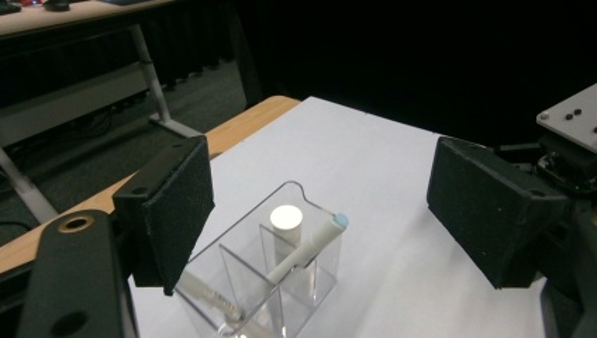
Operator: distance camera pixel (x=3, y=124)
Roughly is fine.
Robot: ~135 centimeters
Operator: what depth is the thin pale stick near (x=206, y=295) at
Roughly is fine.
Robot: ~21 centimeters
Operator: Please report the distance between the lens and pixel (x=216, y=168). Roughly is fine.
Robot: ~46 centimeters
Operator: which of pixel (x=216, y=31) and pixel (x=14, y=248) does the camera see from farther away
Robot: pixel (x=216, y=31)
Operator: distance camera pixel (x=427, y=140)
Roughly is fine.
Robot: ~49 centimeters
Operator: depth from camera for pixel (x=409, y=211)
Roughly is fine.
Robot: ~38 centimeters
Operator: I'd like to know the distance between pixel (x=427, y=140) and the thin pale stick near (x=206, y=295). Roughly is fine.
Robot: ~42 centimeters
Operator: Estimate how far from the lens pixel (x=490, y=268) is. Roughly is fine.
Robot: ~8 centimeters
